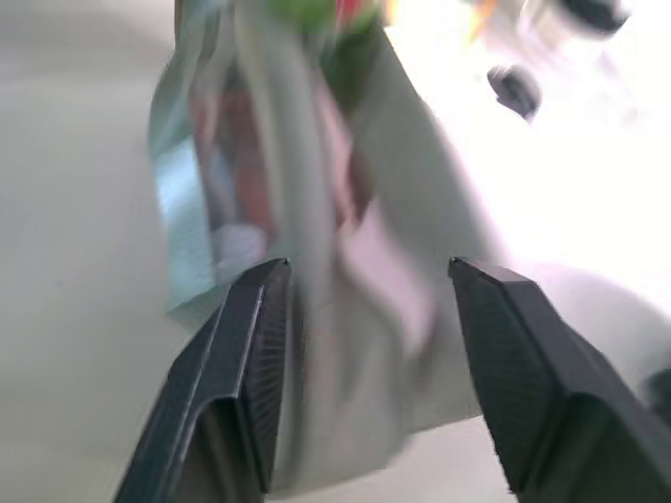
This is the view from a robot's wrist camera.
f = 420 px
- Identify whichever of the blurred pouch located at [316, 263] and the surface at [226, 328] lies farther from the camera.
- The blurred pouch located at [316, 263] is more distant.
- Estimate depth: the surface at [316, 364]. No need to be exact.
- Approximately 0.10 meters.
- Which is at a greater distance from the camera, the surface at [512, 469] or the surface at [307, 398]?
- The surface at [307, 398], by depth.
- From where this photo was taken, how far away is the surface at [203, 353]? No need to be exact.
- It's about 0.06 meters away.
